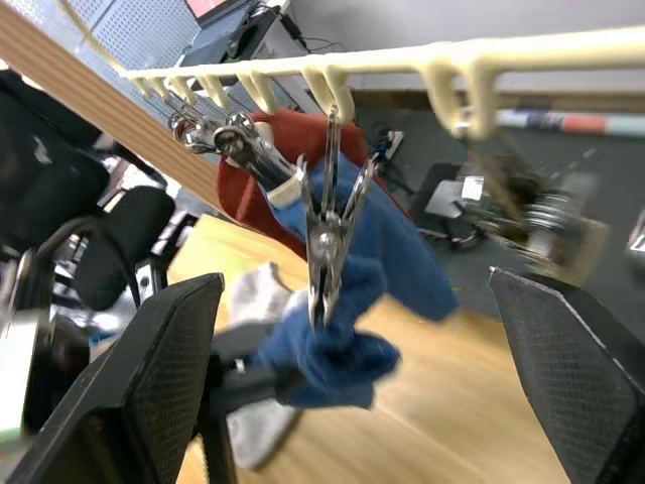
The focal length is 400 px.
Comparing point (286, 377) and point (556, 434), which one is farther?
point (286, 377)

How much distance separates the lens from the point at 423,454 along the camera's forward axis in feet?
0.953

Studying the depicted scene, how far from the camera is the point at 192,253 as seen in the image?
0.626 metres

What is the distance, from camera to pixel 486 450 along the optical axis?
26.8 centimetres

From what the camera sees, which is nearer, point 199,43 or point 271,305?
point 271,305

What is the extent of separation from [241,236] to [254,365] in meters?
0.382

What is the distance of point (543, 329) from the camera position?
0.081 metres

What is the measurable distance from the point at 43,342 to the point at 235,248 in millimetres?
413

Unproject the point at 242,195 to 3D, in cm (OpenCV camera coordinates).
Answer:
(-4.7, -2.6, 22.7)

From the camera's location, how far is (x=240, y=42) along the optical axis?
1047mm

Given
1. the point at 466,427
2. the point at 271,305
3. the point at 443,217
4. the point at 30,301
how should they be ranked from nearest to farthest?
the point at 30,301, the point at 466,427, the point at 271,305, the point at 443,217

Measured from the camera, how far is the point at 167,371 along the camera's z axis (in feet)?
0.229

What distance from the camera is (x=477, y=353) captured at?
298 millimetres

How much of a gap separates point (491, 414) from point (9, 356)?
28.0 cm

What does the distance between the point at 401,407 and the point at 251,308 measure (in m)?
0.211

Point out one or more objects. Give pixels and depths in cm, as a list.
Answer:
- silver clip (329, 231): 12.3 cm

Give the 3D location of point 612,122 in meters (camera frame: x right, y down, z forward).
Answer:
(0.723, -0.294, 0.972)

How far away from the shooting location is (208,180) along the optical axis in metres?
0.519
